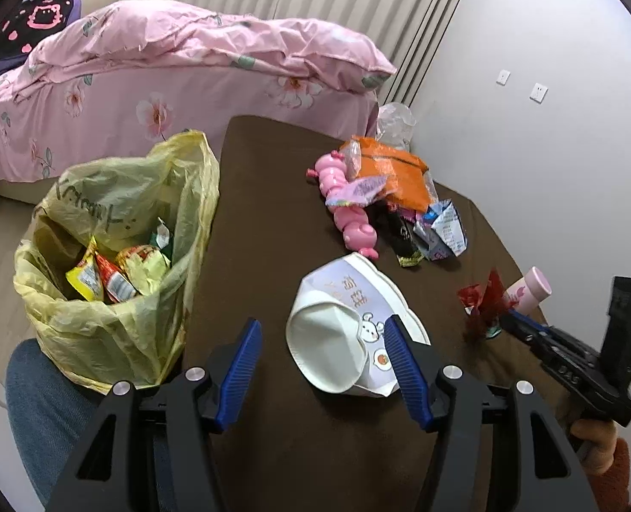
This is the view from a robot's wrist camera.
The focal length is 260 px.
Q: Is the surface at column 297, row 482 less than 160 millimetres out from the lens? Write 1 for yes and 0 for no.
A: 1
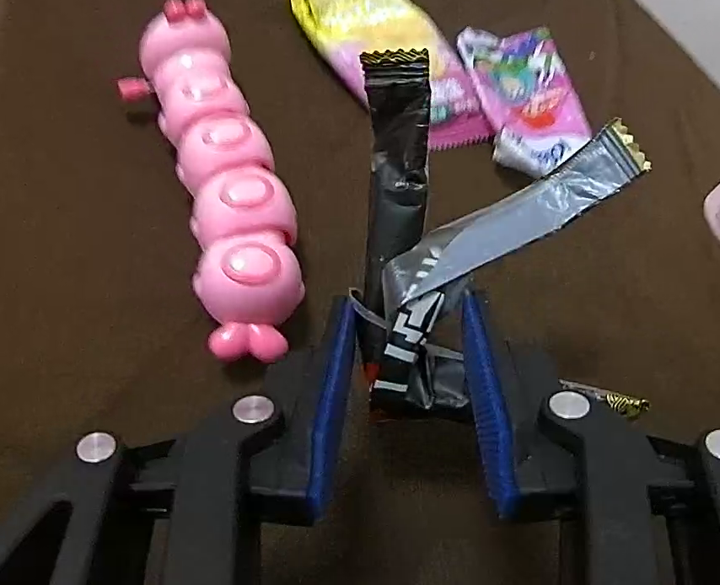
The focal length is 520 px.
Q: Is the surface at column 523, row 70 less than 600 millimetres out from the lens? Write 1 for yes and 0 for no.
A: 1
